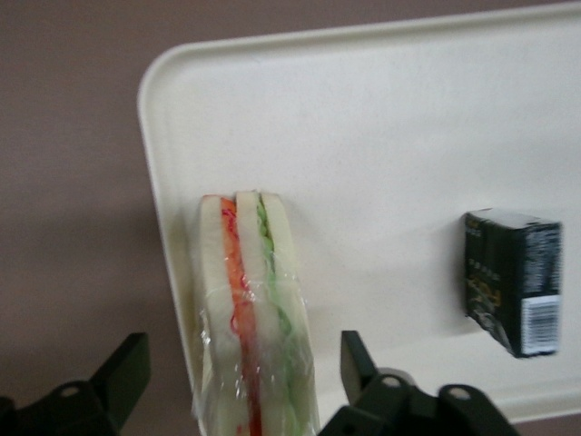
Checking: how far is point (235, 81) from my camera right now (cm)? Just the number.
20.5
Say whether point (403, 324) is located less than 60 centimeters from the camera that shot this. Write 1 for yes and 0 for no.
1
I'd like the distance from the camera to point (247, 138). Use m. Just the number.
0.210
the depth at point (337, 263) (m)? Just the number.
0.227
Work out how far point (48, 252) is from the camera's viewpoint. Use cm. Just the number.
21.7
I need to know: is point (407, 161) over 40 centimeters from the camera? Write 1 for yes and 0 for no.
0
